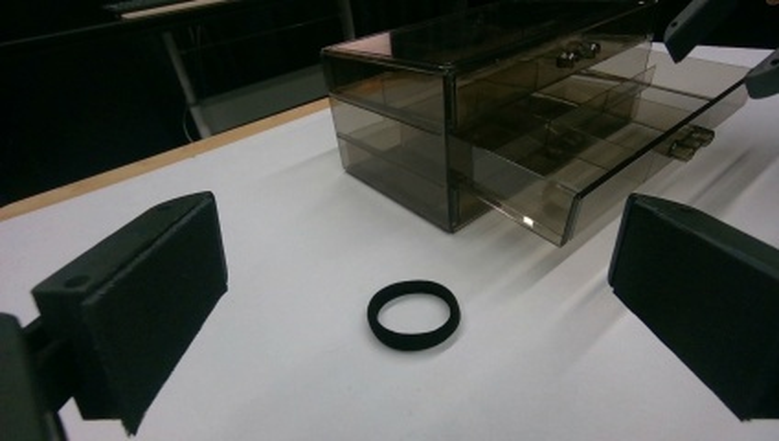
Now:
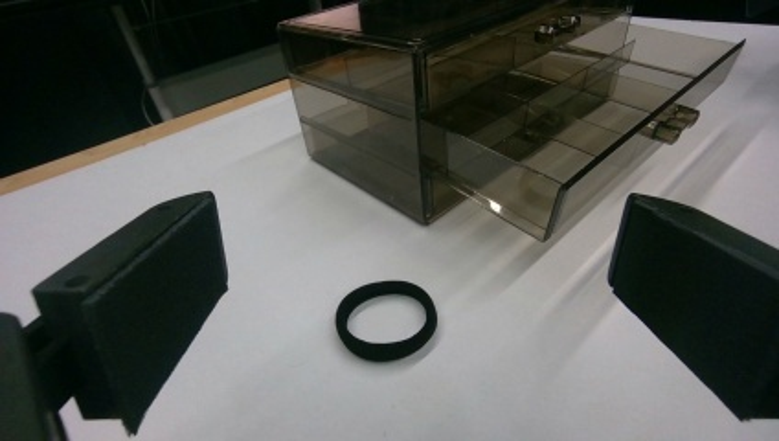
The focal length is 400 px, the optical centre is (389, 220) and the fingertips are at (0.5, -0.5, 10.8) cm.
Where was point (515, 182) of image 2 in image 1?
[538, 195]
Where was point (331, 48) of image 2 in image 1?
[369, 71]
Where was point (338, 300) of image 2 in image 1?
[369, 297]
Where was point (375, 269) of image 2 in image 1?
[403, 270]
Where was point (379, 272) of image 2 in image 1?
[407, 273]
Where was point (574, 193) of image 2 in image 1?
[590, 204]
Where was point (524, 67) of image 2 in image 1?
[547, 89]
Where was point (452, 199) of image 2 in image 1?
[478, 209]
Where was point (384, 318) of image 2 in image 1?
[412, 312]
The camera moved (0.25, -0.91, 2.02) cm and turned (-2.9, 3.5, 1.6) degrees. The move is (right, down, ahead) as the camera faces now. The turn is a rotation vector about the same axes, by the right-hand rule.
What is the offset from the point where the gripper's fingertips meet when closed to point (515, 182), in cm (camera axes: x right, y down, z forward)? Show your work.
Same point in image 1: (538, 195)
Lens distortion: small, but the point shifts too little to triangulate reliably
Estimated depth: about 17.8 cm
Right of the camera = (x - centre x) * depth / focal length = (515 - 389) * 17.8 / 400 = 5.6 cm
Down from the camera = (y - centre y) * depth / focal length = (182 - 220) * 17.8 / 400 = -1.7 cm
Offset = (right, down, depth) - fingertips = (5.6, -1.7, 17.8) - (0.5, -0.5, 10.8) = (5.1, -1.2, 7.0) cm
Is that point where the fingertips would close? no
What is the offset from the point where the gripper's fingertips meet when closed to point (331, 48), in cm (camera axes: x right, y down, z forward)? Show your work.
Same point in image 1: (369, 71)
Lens distortion: small
With the camera's turn undone = (369, 71) rotated by (2.9, -3.5, -1.6) degrees = (339, 48)
Parallax in x = 339 - 331 = 8 px, too small to triangulate
Estimated depth: about 22.8 cm
Right of the camera = (x - centre x) * depth / focal length = (331 - 389) * 22.8 / 400 = -3.3 cm
Down from the camera = (y - centre y) * depth / focal length = (48 - 220) * 22.8 / 400 = -9.8 cm
Offset = (right, down, depth) - fingertips = (-3.3, -9.8, 22.8) - (0.5, -0.5, 10.8) = (-3.8, -9.3, 12.0) cm
Is that point where the fingertips would close? no
